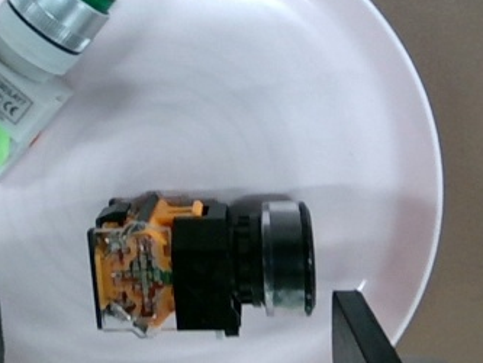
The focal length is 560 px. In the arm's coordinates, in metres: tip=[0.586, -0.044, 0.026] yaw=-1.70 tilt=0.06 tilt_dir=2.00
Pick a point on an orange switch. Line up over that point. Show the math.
Orange switch: pixel (200, 264)
Spot straight below the gripper: (167, 297)
Offset right in the image ~ 0.010 m
Offset up in the image ~ 0.010 m
Image right, in the arm's axes = (cos(yaw), sin(yaw)) = (cos(-1.70), sin(-1.70)) = (-0.129, -0.992)
Image up, in the arm's axes = (-sin(yaw), cos(yaw)) = (0.992, -0.129)
Move = offset right * image right + offset up * image up = 0.010 * (-0.129, -0.992) + 0.010 * (0.992, -0.129) = (0.009, -0.011) m
Target = tip + move = (0.586, -0.044) + (0.009, -0.011) = (0.595, -0.055) m
Distance to move = sqrt(0.009**2 + (-0.011)**2) = 0.014 m
Lined up before moving (within 0.02 m)? 0.014 < 0.02, so yes
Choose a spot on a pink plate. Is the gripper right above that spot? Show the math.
Pink plate: pixel (316, 82)
Spot straight below the gripper: (167, 297)
Offset right in the image ~ 0.047 m
Offset up in the image ~ 0.062 m
Image right, in the arm's axes = (cos(yaw), sin(yaw)) = (cos(-1.70), sin(-1.70)) = (-0.129, -0.992)
Image up, in the arm's axes = (-sin(yaw), cos(yaw)) = (0.992, -0.129)
Move = offset right * image right + offset up * image up = 0.047 * (-0.129, -0.992) + 0.062 * (0.992, -0.129) = (0.055, -0.055) m
Target = tip + move = (0.586, -0.044) + (0.055, -0.055) = (0.641, -0.099) m
Distance to move = sqrt(0.055**2 + (-0.055)**2) = 0.078 m
Lined up (within 0.02 m)? 0.078 >= 0.02, so no
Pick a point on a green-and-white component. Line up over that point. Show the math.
Green-and-white component: pixel (5, 82)
Spot straight below the gripper: (167, 297)
Offset right in the image ~ -0.045 m
Offset up in the image ~ 0.066 m
Image right, in the arm's axes = (cos(yaw), sin(yaw)) = (cos(-1.70), sin(-1.70)) = (-0.129, -0.992)
Image up, in the arm's axes = (-sin(yaw), cos(yaw)) = (0.992, -0.129)
Move = offset right * image right + offset up * image up = -0.045 * (-0.129, -0.992) + 0.066 * (0.992, -0.129) = (0.071, 0.036) m
Target = tip + move = (0.586, -0.044) + (0.071, 0.036) = (0.657, -0.008) m
Distance to move = sqrt(0.071**2 + 0.036**2) = 0.080 m
Lined up before moving (within 0.02 m)? 0.080 >= 0.02, so no
